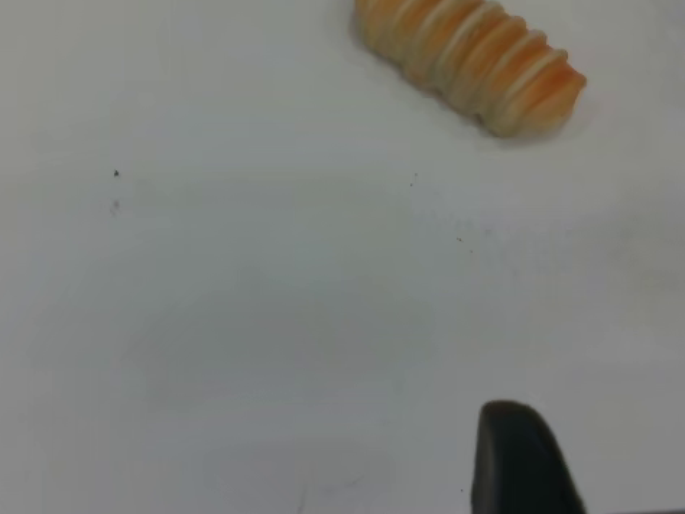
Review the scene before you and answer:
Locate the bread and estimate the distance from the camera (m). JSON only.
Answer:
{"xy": [468, 46], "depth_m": 0.499}

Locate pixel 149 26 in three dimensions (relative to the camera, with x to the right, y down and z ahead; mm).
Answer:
(-118, -141, 540)

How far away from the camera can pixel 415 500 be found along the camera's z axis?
16.67 inches

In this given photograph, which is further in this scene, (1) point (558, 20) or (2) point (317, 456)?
(1) point (558, 20)

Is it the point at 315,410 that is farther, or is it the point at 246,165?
the point at 246,165

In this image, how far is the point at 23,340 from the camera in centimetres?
44.7

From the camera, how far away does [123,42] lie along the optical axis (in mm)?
534

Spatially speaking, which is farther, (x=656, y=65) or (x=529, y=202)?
(x=656, y=65)

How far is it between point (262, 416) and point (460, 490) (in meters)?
0.102

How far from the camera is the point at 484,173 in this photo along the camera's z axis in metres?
0.507

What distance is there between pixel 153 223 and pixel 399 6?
18.8cm

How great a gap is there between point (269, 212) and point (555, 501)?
39.8 cm

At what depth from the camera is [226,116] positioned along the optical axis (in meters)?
0.515

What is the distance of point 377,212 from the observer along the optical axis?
1.614ft

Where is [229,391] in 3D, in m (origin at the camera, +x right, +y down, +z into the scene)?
(-0.057, 0.068, 0.441)

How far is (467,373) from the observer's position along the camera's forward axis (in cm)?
45.3

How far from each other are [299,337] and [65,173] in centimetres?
16.3

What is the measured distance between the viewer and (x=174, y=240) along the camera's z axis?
47.7 centimetres
